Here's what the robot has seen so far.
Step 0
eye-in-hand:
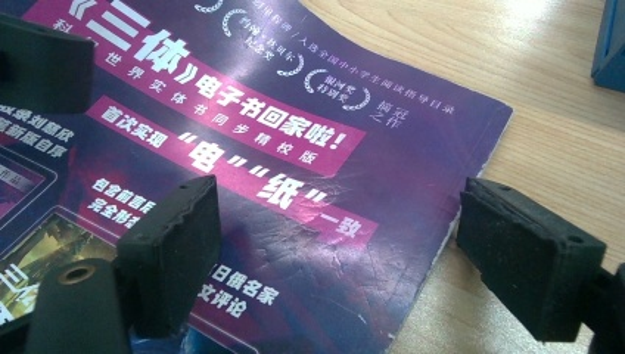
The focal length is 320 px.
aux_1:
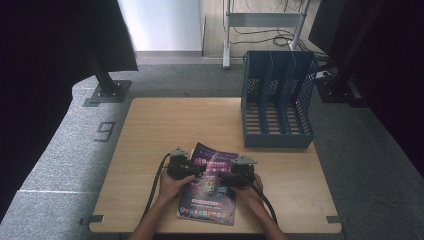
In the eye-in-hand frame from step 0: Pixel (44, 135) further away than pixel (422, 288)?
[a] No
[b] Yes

[b]

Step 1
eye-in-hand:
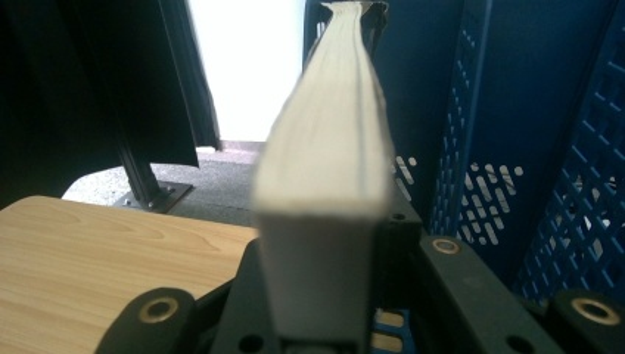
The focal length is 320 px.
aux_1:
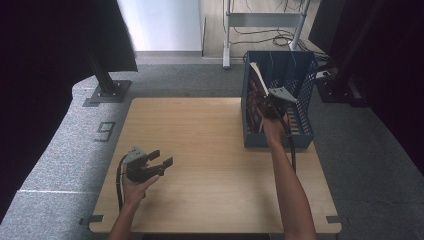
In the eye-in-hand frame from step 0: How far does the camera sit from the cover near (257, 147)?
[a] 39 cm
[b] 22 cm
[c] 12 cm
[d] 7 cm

[c]

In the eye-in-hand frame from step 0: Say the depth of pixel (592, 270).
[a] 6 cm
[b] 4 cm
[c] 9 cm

[a]

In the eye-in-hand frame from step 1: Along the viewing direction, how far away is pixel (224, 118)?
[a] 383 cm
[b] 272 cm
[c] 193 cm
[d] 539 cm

[c]

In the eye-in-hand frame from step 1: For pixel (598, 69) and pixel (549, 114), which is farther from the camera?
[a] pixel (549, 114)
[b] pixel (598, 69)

[a]

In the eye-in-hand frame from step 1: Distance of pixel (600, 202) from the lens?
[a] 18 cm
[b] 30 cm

[a]

